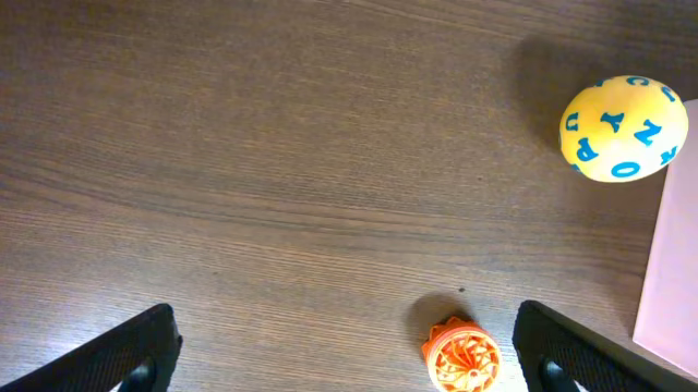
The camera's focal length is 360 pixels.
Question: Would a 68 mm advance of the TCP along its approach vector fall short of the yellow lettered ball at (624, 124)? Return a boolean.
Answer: True

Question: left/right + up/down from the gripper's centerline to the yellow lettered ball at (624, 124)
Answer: Move the gripper 157 mm to the right and 21 mm up.

